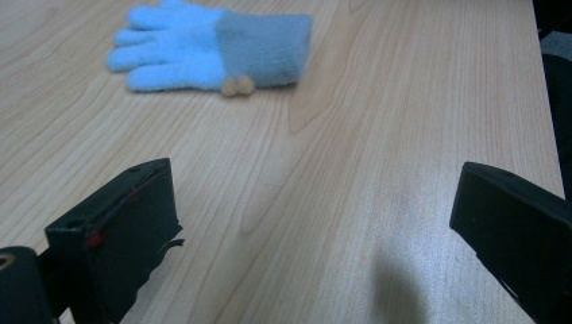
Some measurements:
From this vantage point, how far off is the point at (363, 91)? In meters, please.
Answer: 0.172 meters
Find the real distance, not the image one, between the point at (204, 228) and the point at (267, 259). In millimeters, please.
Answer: 30 millimeters
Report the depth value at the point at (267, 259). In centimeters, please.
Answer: 11.6 centimeters
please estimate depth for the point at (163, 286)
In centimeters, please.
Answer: 11.1 centimeters
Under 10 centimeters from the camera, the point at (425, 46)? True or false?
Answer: false
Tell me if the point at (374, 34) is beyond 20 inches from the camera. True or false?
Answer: false
